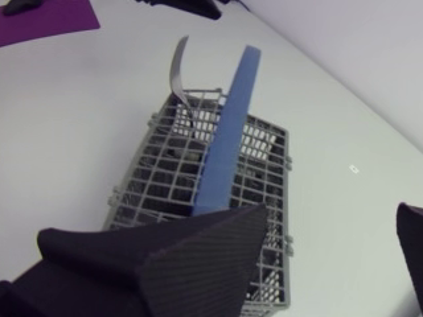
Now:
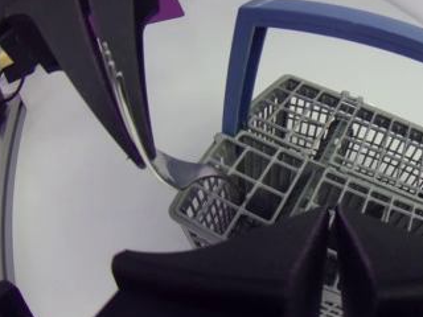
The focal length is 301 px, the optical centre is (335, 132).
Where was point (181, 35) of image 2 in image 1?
[99, 45]
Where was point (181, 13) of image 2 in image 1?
[98, 25]
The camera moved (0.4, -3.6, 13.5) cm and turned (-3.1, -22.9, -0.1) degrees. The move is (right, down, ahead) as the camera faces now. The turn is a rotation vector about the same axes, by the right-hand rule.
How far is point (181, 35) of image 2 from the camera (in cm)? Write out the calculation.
Same point in image 1: (99, 45)
Lens distortion: too large to triangulate
Depth ≈ 47.2 cm
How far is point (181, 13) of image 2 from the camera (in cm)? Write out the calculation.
Same point in image 1: (98, 25)
Lens distortion: too large to triangulate
Depth ≈ 52.8 cm
